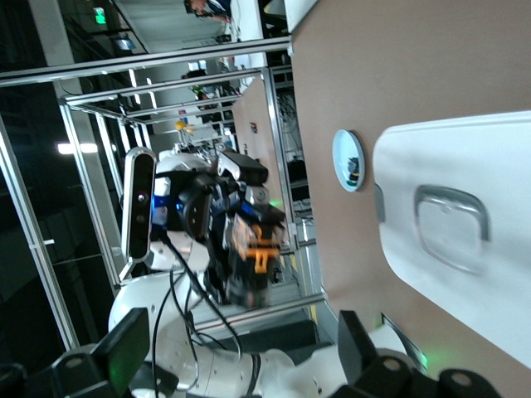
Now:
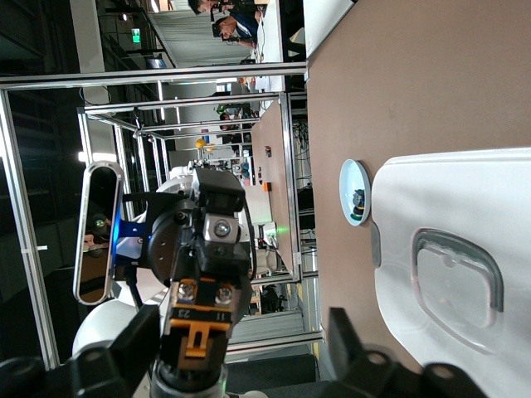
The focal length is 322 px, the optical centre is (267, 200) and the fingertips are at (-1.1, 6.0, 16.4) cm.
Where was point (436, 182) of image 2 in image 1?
[430, 145]
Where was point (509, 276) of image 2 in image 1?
[495, 213]
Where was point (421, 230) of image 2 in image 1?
[420, 187]
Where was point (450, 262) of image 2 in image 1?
[446, 209]
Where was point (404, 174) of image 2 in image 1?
[402, 141]
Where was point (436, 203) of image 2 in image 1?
[432, 163]
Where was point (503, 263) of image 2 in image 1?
[489, 204]
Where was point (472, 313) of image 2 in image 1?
[465, 247]
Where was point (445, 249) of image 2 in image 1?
[442, 199]
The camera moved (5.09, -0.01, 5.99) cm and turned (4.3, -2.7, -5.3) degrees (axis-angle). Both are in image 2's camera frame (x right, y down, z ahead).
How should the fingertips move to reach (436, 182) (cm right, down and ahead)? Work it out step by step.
In image 1: (430, 145)
Lens distortion: small, but the point shifts too little to triangulate reliably
Depth by eye: about 29.9 cm
Right of the camera = (x - centre x) * depth / focal length = (436 - 267) * 29.9 / 322 = 15.7 cm
Down from the camera = (y - centre y) * depth / focal length = (182 - 200) * 29.9 / 322 = -1.7 cm
Offset = (right, down, depth) - fingertips = (15.7, -1.7, 29.9) - (-1.1, 6.0, 16.4) = (16.8, -7.7, 13.5) cm
Between the fingers? no
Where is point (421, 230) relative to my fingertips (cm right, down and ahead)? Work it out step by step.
In image 1: (420, 187)
Lens distortion: small
With the camera's turn undone = (420, 187) rotated by (-4.3, 2.7, 5.3) degrees = (439, 226)
Parallax in x = 439 - 421 = 18 px
Pixels from centre = 439 - 267 = 172 px
Depth = (focal length * move right - pixels from centre * move ahead) / parallax = (322 * 5.09 - 172 * 5.99) / 18 = (1638.98 - 1030.28) / 18 = 608.7 / 18 = 33.8 cm
Right of the camera: about 16.4 cm
Down from the camera: about 3.2 cm
Offset = (right, down, depth) - fingertips = (16.4, 3.2, 33.8) - (-1.1, 6.0, 16.4) = (17.5, -2.8, 17.4) cm
Between the fingers? no
